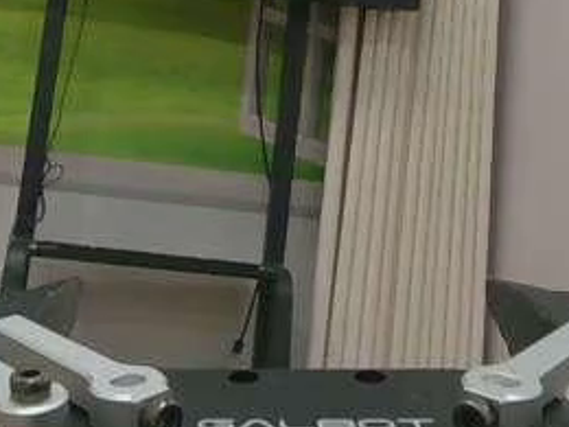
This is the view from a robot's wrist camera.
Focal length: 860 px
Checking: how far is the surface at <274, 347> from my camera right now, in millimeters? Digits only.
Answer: 1740
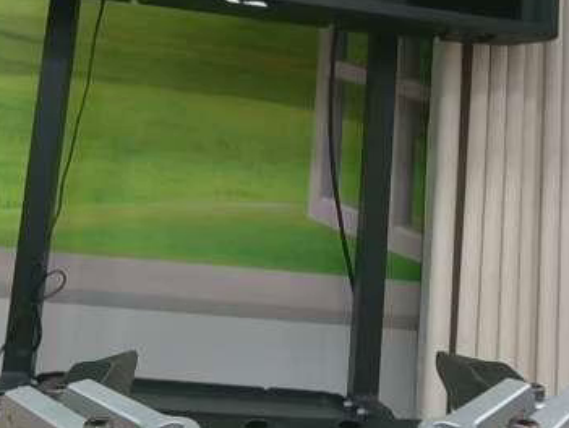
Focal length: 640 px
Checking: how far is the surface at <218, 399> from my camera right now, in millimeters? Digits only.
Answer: 873
